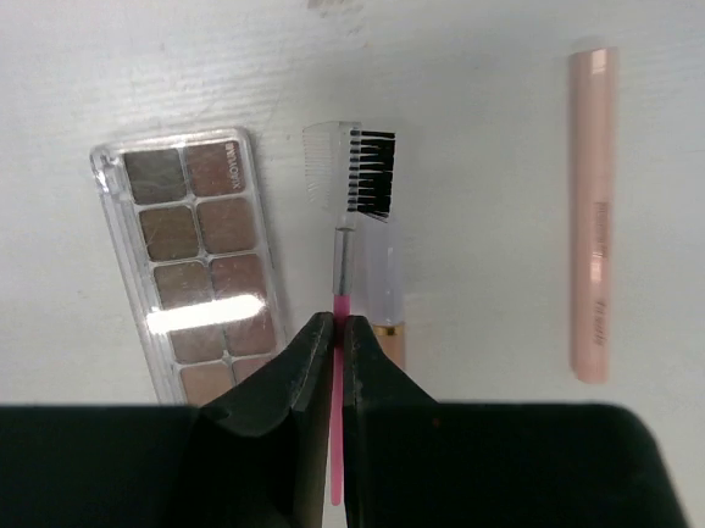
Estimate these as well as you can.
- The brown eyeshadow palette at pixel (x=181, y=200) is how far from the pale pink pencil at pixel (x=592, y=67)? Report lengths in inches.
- 6.0 in
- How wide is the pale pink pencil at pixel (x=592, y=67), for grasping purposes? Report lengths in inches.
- 0.5 in
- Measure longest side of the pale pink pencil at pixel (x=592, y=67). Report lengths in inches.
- 5.2 in
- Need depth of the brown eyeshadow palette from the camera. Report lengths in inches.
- 6.6 in
